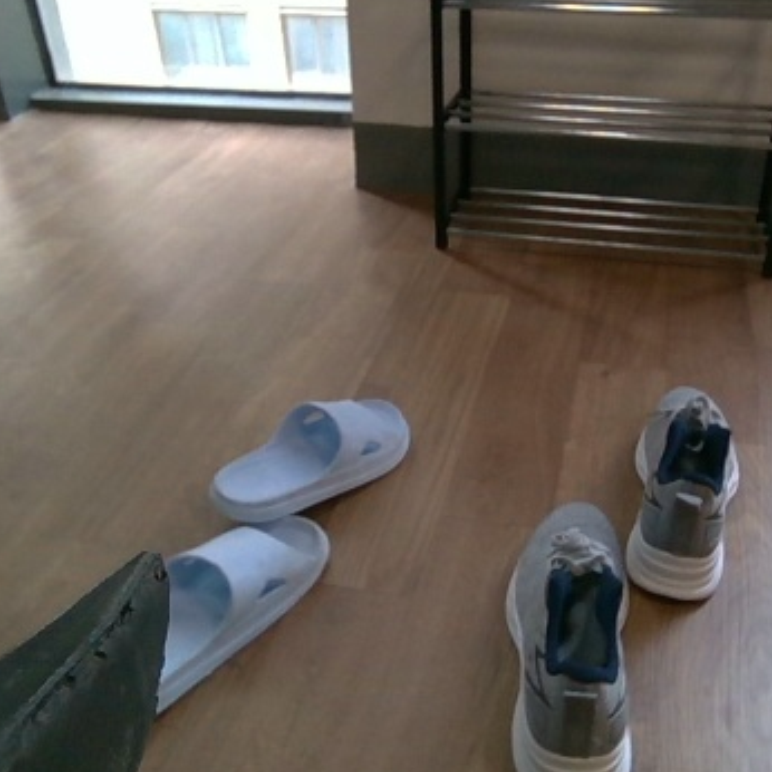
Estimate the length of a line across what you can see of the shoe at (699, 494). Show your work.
True span ≈ 7.1 cm
Opposite edges: (646, 489), (730, 497)
Apparent span = sqrt((730 - 646)^2 + (497 - 489)^2) = 84 px
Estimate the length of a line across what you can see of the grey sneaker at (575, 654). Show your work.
True span ≈ 7.0 cm
Opposite edges: (522, 656), (622, 653)
Apparent span = sqrt((622 - 522)^2 + (656 - 653)^2) = 100 px
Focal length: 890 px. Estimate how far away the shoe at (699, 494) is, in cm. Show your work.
Distance = focal length * true span / apparent span = 890 * 7.1 / 84 = 75.2 cm
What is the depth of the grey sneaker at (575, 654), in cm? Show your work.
Distance = focal length * true span / apparent span = 890 * 7.0 / 100 = 62.3 cm
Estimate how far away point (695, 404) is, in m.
0.770
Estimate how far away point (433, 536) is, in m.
0.824
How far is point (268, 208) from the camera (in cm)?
150.4
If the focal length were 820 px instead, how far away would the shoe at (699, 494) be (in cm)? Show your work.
Distance = focal length * true span / apparent span = 820 * 7.1 / 84 = 69.3 cm
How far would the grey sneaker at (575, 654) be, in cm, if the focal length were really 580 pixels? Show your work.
Distance = focal length * true span / apparent span = 580 * 7.0 / 100 = 40.6 cm
